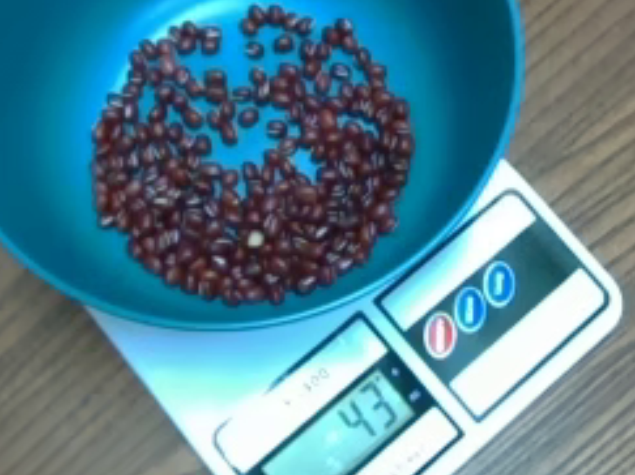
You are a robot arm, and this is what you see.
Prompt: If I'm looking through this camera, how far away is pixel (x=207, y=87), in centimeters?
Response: The camera is 30.5 centimeters from pixel (x=207, y=87).

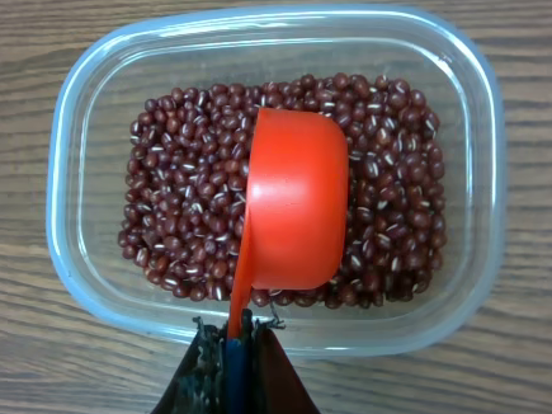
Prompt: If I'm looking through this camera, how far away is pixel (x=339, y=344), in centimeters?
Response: The camera is 13.6 centimeters from pixel (x=339, y=344).

